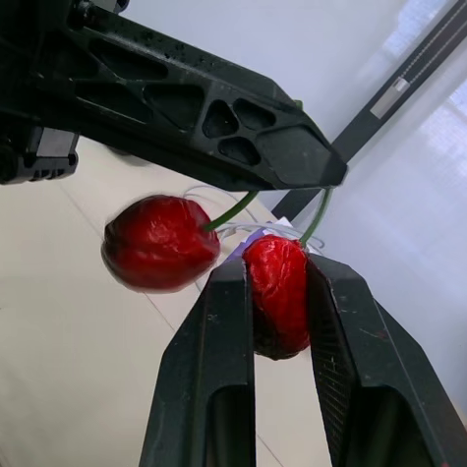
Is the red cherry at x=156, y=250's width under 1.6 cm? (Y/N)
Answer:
N
